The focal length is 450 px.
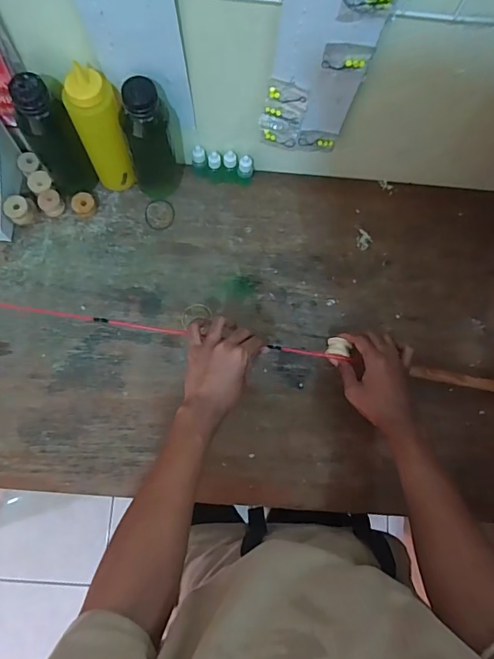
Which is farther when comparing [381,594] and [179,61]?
[179,61]

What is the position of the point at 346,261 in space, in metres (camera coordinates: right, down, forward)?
(0.149, -0.102, 0.676)

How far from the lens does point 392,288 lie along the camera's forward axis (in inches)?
26.35

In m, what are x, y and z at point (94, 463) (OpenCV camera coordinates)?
(-0.205, 0.180, 0.594)

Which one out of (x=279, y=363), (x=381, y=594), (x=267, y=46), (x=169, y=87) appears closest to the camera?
(x=381, y=594)

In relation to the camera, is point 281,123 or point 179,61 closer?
point 179,61

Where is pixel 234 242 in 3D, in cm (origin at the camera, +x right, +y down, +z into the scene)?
(-1.9, -13.1, 67.5)

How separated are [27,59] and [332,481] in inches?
25.32

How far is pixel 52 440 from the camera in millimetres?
593

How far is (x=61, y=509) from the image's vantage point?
125.6cm

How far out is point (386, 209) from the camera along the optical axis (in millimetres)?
701

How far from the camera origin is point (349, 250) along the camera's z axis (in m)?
0.68

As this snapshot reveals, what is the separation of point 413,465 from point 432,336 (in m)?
0.24

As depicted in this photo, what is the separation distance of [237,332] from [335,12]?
0.34m

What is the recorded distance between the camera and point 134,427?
0.60 m

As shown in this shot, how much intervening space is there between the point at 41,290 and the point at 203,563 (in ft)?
1.40

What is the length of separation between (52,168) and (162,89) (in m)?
0.19

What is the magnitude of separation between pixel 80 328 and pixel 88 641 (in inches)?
16.53

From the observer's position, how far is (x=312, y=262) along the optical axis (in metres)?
0.67

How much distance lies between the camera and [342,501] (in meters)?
0.59

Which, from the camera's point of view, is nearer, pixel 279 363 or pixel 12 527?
pixel 279 363

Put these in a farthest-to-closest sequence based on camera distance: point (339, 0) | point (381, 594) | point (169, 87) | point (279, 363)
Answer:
1. point (279, 363)
2. point (169, 87)
3. point (339, 0)
4. point (381, 594)

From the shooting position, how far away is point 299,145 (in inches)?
23.95
